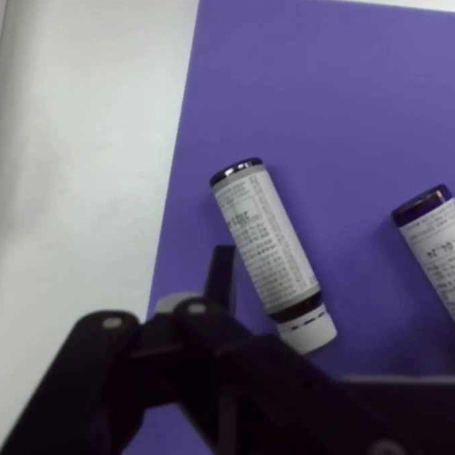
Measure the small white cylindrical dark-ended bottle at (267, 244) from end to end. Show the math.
Physical span ≈ 7.9 cm
Edges: (231, 164), (315, 348)
Span in the image = √((315 - 231)² + (348 - 164)²) = 202 px
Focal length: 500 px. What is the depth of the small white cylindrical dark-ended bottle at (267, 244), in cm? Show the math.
Distance from the camera = focal length · physical span / span in the image = 500 · 7.9 / 202 = 19.6 cm
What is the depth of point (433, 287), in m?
0.205
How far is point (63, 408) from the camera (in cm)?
8.5
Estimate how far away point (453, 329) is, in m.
0.203
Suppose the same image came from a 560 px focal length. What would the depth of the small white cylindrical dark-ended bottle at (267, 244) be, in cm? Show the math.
Distance from the camera = focal length · physical span / span in the image = 560 · 7.9 / 202 = 21.9 cm
